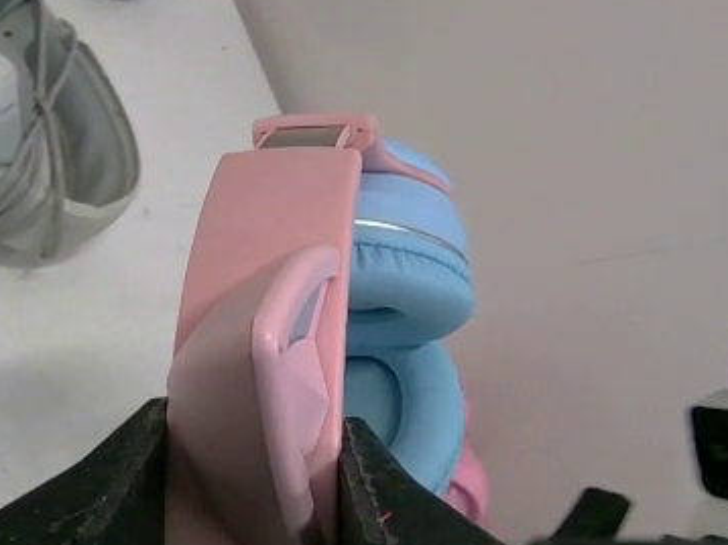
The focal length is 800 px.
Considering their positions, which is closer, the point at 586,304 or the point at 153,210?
the point at 153,210

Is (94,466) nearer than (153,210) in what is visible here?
Yes

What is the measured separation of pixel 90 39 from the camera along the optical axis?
590mm

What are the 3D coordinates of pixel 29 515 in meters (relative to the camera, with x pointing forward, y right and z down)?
(0.087, -0.038, 0.028)

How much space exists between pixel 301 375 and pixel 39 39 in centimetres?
39.1

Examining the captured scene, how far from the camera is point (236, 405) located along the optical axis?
119mm

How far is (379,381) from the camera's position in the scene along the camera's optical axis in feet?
0.894

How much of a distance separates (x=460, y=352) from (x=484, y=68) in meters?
0.270

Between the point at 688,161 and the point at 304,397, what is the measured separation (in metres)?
0.656

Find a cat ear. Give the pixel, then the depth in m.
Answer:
(297, 395), 0.120 m

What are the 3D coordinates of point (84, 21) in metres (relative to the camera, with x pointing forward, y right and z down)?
(0.592, -0.208, -0.186)

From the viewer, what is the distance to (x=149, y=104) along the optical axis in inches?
24.54

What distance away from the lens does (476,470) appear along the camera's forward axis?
24.42 inches

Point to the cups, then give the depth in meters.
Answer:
(409, 279), 0.232 meters

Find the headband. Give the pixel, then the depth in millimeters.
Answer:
(249, 293), 130 millimeters

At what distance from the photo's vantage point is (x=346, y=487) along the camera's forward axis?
10.8cm

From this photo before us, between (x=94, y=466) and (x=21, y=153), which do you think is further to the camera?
(x=21, y=153)

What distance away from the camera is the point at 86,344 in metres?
0.456

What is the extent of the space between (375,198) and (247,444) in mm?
118

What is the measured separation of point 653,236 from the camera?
72.0 cm
